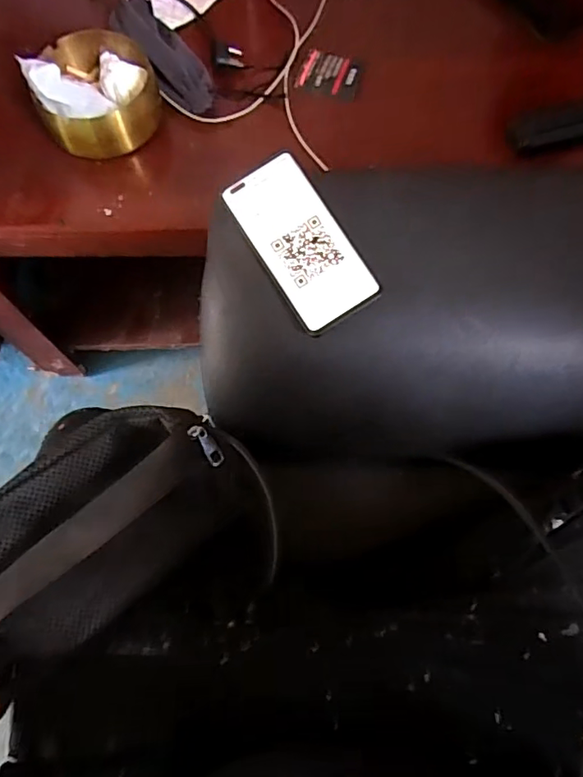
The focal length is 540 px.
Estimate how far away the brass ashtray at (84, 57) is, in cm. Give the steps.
Edges: (96, 28), (96, 159)
Real size parallel to the image plane ~ 15.2 cm
Size in pixels = 159 - 28 = 131 px
Depth = focal length * real size / size in pixels = 540 * 15.2 / 131 = 62.7 cm
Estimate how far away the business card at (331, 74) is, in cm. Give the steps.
Edges: (299, 68), (359, 82)
Real size parallel to the image plane ~ 7.6 cm
Size in pixels = sqrt((359 - 299)**2 + (82 - 68)**2) = 62 px
Depth = focal length * real size / size in pixels = 540 * 7.6 / 62 = 66.2 cm
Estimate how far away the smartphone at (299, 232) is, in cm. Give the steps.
Edges: (252, 171), (346, 314)
Real size parallel to the image plane ~ 15.5 cm
Size in pixels = sqrt((346 - 252)**2 + (314 - 171)**2) = 171 px
Depth = focal length * real size / size in pixels = 540 * 15.5 / 171 = 48.9 cm
